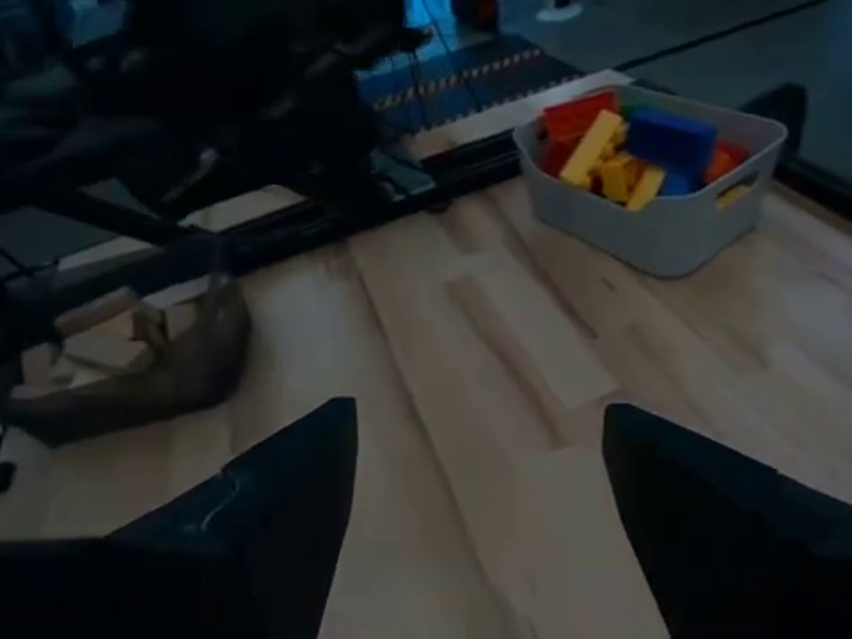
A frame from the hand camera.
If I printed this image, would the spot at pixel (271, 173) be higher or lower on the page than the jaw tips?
Higher.

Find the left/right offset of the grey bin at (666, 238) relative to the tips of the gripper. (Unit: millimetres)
Right by 167mm.

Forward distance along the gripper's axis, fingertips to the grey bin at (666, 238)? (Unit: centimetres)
Approximately 33.7cm.

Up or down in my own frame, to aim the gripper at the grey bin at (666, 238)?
Down.

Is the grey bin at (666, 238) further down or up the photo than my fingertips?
Up.

